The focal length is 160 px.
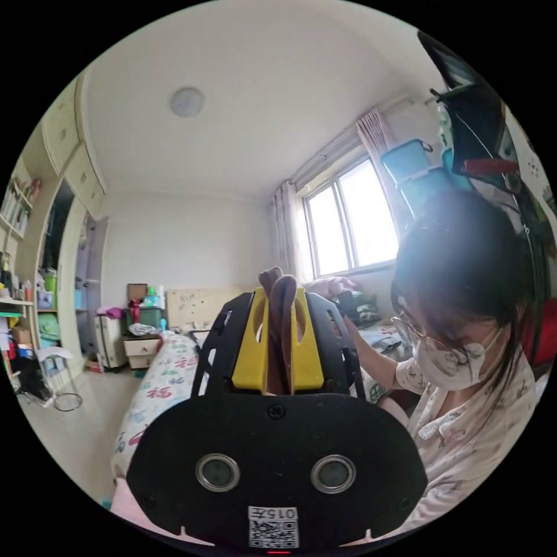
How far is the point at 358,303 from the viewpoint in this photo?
1.345m

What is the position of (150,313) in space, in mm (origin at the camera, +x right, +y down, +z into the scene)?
(-1650, 359, 1655)

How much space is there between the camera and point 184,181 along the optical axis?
2149 mm

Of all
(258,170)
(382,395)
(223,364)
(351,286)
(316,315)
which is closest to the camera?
(223,364)

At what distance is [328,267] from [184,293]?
2.194 meters

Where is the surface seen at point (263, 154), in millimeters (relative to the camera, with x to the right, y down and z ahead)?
(-257, -1939, 1972)

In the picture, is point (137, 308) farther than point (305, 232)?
No

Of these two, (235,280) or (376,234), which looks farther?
(235,280)

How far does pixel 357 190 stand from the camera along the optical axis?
1.834 metres

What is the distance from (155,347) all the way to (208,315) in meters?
0.944

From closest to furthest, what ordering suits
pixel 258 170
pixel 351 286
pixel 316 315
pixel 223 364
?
pixel 223 364, pixel 316 315, pixel 351 286, pixel 258 170

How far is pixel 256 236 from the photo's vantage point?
9.721 feet

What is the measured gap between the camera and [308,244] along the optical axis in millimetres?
2566

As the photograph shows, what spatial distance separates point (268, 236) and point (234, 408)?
320.9cm

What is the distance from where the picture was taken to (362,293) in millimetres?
1385

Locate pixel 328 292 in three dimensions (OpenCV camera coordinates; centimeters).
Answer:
(44.7, 7.6, 150.7)

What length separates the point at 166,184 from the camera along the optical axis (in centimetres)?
206.3

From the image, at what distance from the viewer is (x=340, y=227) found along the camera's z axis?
214.4 cm

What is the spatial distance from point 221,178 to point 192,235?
1.093m

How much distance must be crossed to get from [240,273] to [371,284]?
6.583 ft

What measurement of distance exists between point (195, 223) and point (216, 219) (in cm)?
39.6

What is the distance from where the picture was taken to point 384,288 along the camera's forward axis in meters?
1.422

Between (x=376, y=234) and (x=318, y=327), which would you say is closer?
(x=318, y=327)
